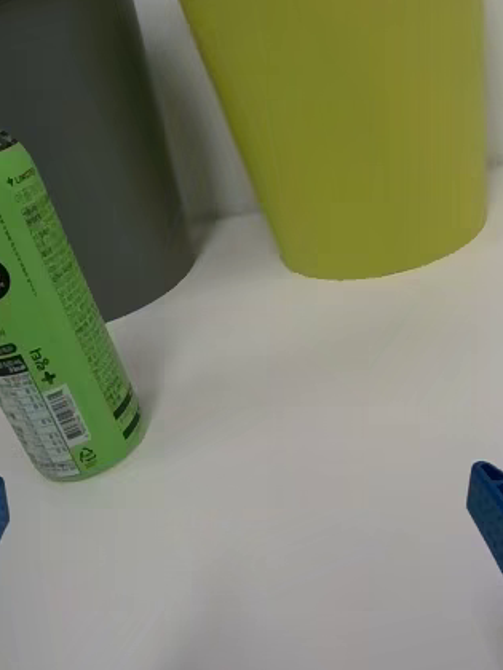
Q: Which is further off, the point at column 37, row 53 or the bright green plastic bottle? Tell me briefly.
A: The point at column 37, row 53, I'd say.
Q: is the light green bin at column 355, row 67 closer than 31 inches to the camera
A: Yes.
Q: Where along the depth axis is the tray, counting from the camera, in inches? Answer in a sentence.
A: I don't see the tray anywhere in the frame.
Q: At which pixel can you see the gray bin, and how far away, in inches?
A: column 67, row 147, 16.1 inches
